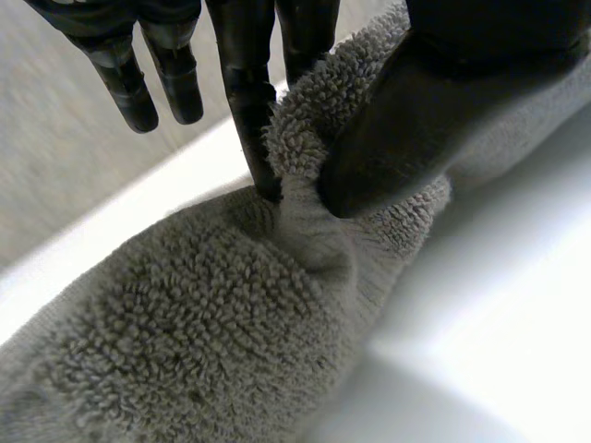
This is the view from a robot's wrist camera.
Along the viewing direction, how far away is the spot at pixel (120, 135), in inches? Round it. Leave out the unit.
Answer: 24
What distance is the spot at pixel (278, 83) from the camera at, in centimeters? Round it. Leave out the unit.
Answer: 81
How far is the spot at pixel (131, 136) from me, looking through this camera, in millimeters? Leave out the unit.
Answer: 626
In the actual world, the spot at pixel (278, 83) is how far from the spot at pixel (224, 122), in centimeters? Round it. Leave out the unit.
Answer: 17
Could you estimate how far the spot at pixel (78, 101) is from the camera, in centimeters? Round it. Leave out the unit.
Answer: 57
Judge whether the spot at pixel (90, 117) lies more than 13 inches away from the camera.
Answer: yes
